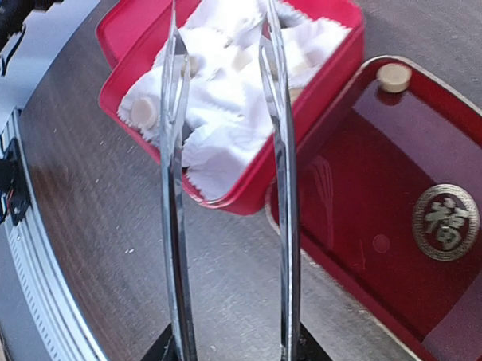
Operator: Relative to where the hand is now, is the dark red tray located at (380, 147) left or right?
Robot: Relative to the end effector, the dark red tray located at (380, 147) falls on the right.
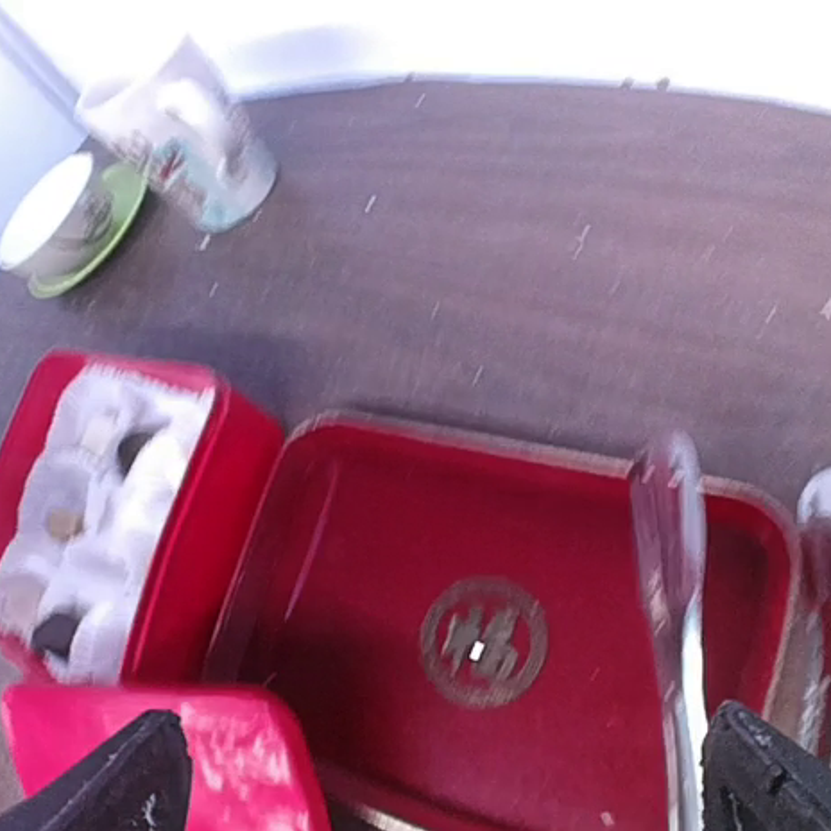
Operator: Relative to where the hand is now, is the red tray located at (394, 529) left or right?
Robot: Relative to the end effector, the red tray located at (394, 529) falls on the left.
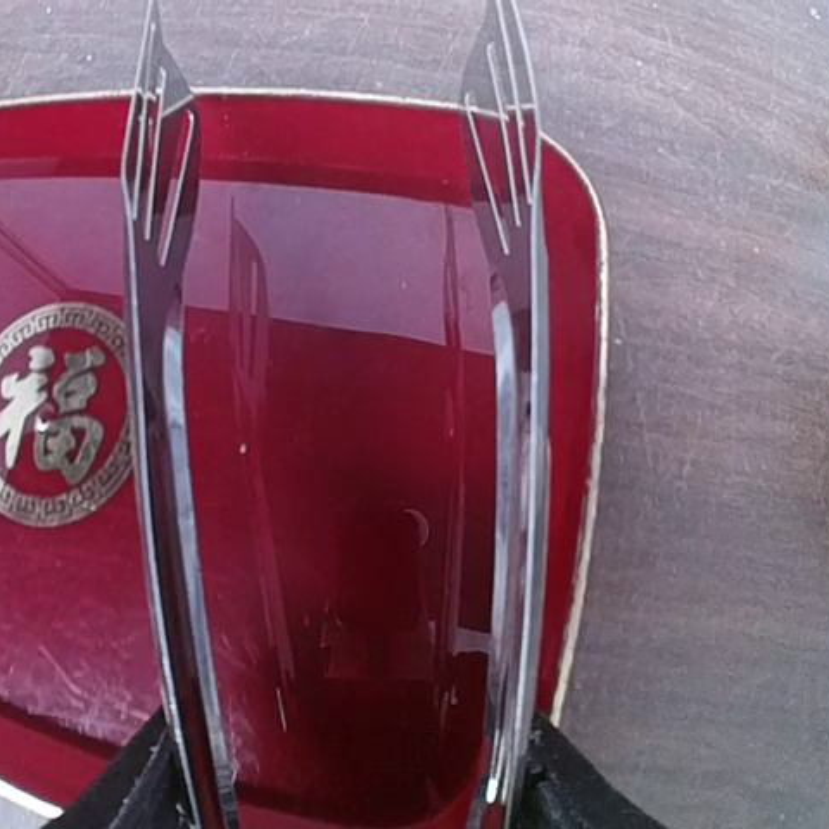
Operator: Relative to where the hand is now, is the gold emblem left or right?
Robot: Relative to the end effector, the gold emblem falls on the left.
